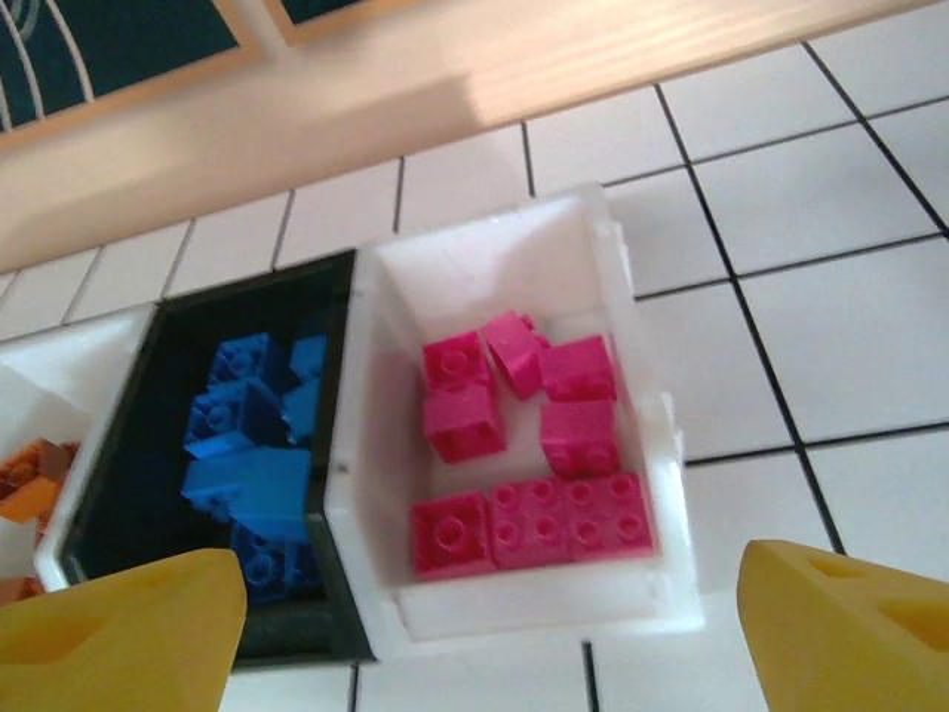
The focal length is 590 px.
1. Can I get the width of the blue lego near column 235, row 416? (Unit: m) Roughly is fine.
0.04 metres
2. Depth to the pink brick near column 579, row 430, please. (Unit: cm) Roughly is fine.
25 centimetres
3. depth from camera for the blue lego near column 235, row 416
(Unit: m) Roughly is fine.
0.30 metres
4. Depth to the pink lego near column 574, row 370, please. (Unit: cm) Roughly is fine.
27 centimetres
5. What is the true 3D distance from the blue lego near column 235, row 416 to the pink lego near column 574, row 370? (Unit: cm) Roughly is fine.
17 centimetres
